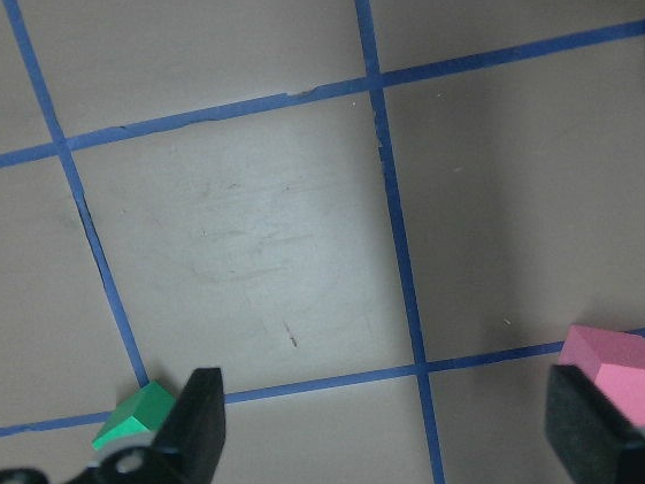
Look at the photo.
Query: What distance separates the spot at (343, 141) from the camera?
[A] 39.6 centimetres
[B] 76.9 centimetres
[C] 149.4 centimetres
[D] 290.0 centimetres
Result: [A]
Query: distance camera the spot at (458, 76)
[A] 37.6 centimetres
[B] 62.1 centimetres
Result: [A]
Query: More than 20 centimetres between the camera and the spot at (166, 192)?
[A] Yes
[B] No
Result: [A]
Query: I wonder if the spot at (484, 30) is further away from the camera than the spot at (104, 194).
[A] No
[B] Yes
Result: [A]
